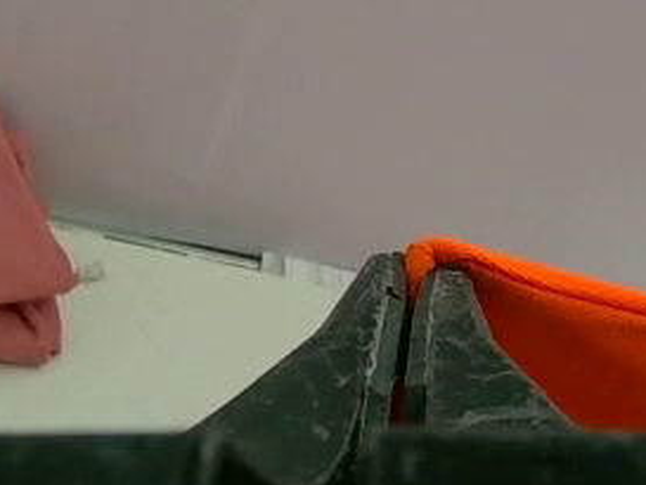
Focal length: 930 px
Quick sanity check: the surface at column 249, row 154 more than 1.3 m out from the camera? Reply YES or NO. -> NO
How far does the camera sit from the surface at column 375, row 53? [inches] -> The camera is 32.1 in from the surface at column 375, row 53.
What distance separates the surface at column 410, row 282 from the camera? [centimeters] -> Roughly 13.3 cm.
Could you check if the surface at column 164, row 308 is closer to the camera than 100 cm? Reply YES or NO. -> YES
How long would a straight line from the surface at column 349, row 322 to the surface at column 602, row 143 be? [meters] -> Looks like 0.824 m.
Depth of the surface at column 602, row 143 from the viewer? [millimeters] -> Close to 885 mm.
